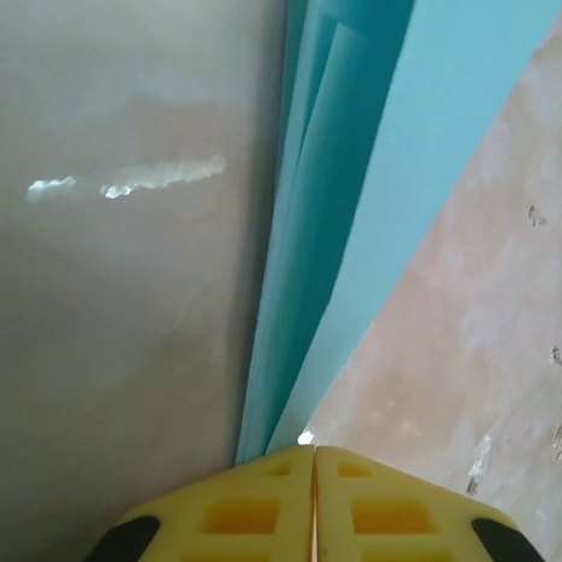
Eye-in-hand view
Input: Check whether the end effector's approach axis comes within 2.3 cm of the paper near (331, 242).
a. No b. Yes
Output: a
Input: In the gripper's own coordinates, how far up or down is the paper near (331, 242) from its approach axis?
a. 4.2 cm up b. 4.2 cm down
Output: a
